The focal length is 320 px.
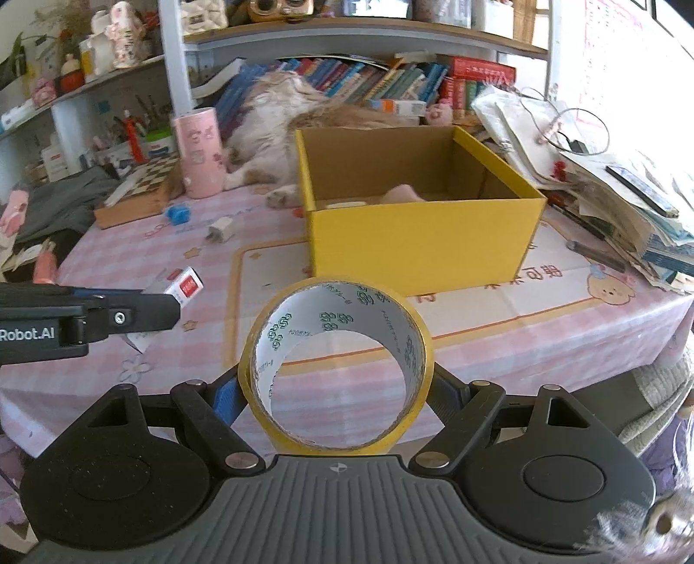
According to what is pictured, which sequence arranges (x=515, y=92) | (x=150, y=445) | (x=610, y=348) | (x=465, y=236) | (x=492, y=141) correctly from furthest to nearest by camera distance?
(x=515, y=92), (x=492, y=141), (x=610, y=348), (x=465, y=236), (x=150, y=445)

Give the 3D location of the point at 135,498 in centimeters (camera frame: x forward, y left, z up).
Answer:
(4.1, 3.6, -3.7)

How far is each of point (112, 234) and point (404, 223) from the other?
1.691 feet

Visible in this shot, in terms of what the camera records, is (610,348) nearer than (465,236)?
No

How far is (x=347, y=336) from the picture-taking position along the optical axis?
0.302m

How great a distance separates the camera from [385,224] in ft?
0.862

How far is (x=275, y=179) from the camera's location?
0.566 metres

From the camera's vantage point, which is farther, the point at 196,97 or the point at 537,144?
the point at 196,97

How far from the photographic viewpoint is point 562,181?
1.631ft

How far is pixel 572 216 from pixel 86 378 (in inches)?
30.17

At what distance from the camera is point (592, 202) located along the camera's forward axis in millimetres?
438

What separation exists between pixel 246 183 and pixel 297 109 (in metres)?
0.178

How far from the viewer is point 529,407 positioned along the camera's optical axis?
0.243ft

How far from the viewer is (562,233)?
435 millimetres

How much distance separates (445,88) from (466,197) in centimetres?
48.6

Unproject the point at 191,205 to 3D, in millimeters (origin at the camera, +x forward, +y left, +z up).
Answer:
(537, 265, 154)

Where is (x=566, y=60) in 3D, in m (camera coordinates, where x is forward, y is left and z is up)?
(0.768, -0.885, 0.881)

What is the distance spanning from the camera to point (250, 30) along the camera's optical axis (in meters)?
0.506

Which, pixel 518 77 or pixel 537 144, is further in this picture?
pixel 518 77

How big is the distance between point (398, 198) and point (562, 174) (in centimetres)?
40.0

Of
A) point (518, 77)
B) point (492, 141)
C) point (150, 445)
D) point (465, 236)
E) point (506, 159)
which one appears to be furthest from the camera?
point (518, 77)

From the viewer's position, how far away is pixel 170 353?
0.948 ft

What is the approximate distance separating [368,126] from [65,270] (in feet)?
1.898
